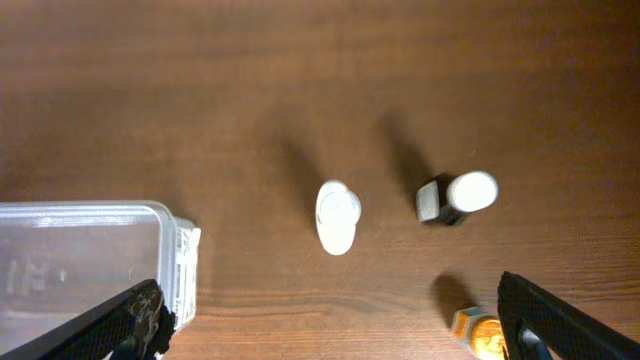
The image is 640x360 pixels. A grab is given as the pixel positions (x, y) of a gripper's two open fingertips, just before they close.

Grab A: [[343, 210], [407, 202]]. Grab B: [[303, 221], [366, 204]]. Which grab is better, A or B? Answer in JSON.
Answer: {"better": "B", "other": "finger_hits_object"}

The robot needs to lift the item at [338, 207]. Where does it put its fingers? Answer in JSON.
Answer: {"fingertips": [[303, 216], [370, 218]]}

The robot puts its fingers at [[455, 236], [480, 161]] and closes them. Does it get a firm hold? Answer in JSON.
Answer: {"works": true}

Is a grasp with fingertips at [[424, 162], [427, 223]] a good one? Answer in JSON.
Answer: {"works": false, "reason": "misses"}

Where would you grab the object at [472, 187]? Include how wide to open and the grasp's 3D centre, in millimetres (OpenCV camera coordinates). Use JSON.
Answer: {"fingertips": [[459, 231], [464, 161]], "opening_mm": 62, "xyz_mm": [126, 15, 281]}

